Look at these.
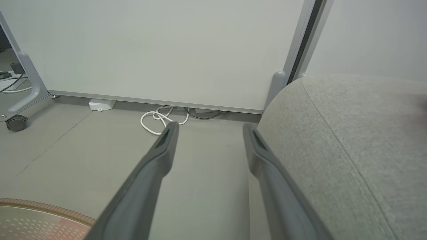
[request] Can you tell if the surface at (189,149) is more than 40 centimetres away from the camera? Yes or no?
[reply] yes
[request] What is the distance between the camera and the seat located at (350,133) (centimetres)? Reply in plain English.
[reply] The image puts the seat located at (350,133) at a depth of 14.8 centimetres.
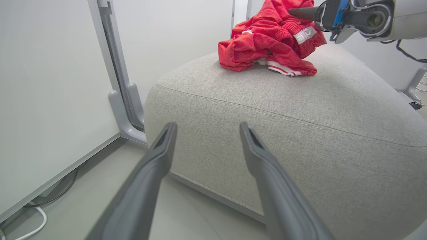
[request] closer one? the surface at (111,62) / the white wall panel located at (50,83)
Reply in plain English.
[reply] For the surface at (111,62) versus the white wall panel located at (50,83), closer to the camera is the white wall panel located at (50,83).
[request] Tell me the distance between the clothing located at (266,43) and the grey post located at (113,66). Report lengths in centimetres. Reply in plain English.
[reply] Measured point to point, the clothing located at (266,43) and the grey post located at (113,66) are 50.5 centimetres apart.
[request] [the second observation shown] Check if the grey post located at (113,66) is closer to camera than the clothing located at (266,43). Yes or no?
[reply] no
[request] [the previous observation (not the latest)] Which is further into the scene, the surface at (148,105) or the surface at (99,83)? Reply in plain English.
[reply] Comparing the surface at (148,105) with the surface at (99,83), the object at greater depth is the surface at (148,105).
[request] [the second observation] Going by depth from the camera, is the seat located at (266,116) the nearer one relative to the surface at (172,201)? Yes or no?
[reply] yes
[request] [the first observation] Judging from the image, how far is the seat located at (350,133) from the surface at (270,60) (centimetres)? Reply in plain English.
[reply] The straight-line distance between the seat located at (350,133) and the surface at (270,60) is 42.8 centimetres.
